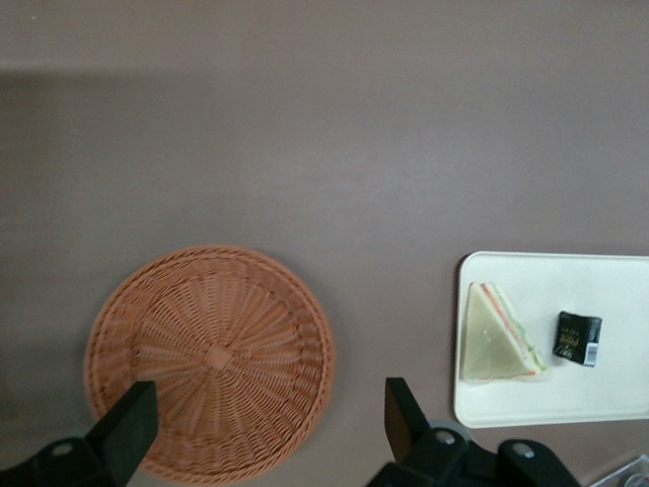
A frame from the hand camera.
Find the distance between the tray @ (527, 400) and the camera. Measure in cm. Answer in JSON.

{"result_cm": 61.1}

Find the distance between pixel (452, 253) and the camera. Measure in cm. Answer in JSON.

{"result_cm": 58.7}

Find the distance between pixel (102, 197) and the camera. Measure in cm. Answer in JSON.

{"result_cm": 50.2}

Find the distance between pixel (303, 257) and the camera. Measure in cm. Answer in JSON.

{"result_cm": 54.8}

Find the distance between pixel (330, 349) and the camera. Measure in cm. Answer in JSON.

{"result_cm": 50.0}

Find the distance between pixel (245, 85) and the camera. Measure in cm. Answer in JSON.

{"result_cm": 53.1}

